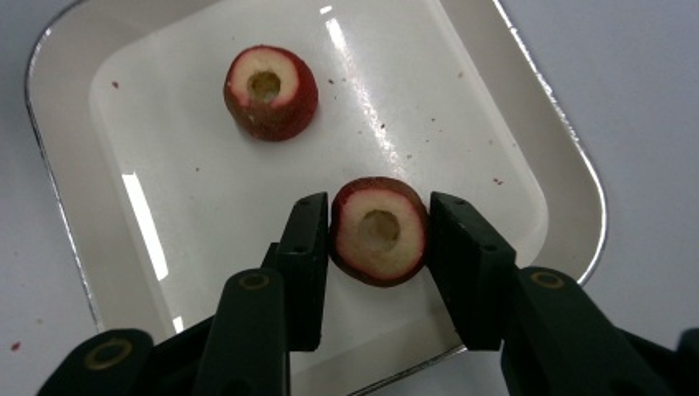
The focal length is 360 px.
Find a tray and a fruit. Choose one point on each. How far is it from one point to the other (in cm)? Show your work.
Tray: pixel (440, 117), depth ≈ 12.2 cm
Fruit: pixel (271, 89), depth ≈ 11.1 cm
Gap across the image ≈ 5.6 cm
Depth gap = 12.2 - 11.1 = 1.1 cm
Distance = √(gap across the image² + depth gap²) = √(5.6² + 1.1²) = 5.7 cm
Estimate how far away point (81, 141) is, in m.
0.126
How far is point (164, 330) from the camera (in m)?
0.120
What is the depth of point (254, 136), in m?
0.117
